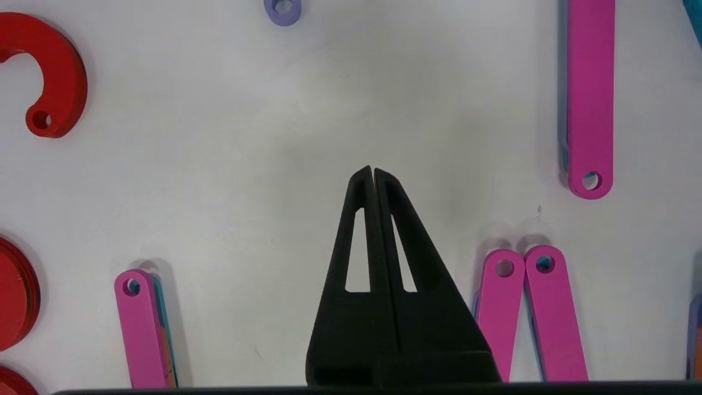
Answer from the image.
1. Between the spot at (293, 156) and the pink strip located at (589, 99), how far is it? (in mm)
149
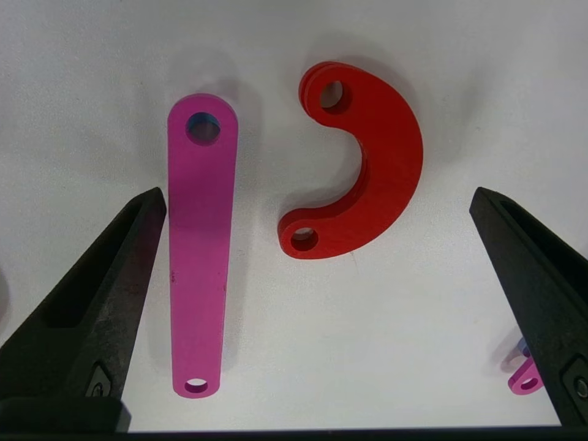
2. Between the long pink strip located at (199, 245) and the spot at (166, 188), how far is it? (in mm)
22
